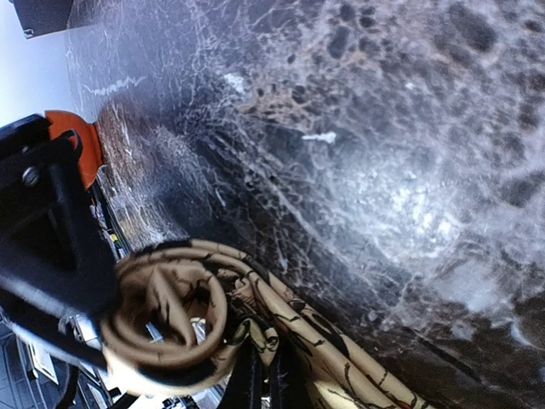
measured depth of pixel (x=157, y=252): 10.1 cm
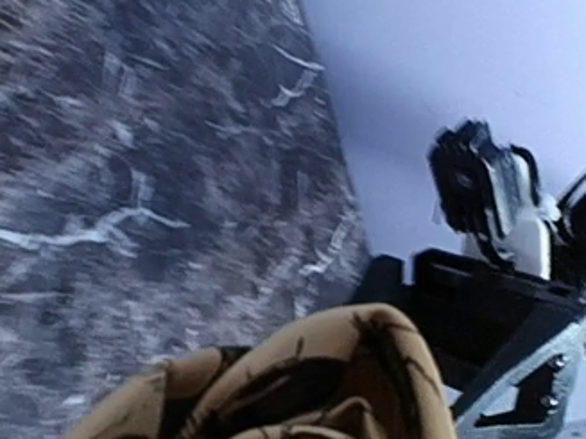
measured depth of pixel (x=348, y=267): 66.1 cm
